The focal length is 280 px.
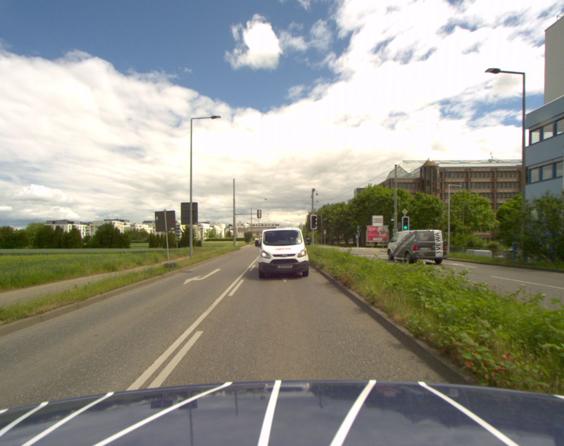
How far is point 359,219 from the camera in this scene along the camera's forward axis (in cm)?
6413

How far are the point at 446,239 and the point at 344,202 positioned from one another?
195 feet

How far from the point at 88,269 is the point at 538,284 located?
23.6m

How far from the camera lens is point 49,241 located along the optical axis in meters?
56.3

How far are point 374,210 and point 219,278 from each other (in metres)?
57.1

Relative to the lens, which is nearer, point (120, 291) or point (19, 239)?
point (120, 291)

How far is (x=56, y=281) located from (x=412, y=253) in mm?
19848

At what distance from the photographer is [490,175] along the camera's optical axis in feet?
265

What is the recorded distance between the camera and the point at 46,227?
56.5 meters

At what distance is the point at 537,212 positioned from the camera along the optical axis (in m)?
13.6

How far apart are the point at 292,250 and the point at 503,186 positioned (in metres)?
93.1

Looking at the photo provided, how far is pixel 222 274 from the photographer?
13.1 meters

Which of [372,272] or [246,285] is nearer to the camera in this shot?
[372,272]

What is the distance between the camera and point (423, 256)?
14.3m

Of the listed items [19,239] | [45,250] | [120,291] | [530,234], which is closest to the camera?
[120,291]

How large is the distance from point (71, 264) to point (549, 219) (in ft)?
95.8

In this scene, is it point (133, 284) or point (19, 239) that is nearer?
point (133, 284)

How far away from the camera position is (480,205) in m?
52.6

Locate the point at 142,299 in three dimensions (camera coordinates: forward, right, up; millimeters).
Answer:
(7921, -4043, -2222)

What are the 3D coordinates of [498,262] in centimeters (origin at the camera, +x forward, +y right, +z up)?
(1541, 1189, -219)

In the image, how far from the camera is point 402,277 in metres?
7.21

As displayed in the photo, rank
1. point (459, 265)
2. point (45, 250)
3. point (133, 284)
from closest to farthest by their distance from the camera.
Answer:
point (133, 284) < point (459, 265) < point (45, 250)

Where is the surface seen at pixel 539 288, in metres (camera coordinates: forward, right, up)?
(8.76, 8.10, -2.07)
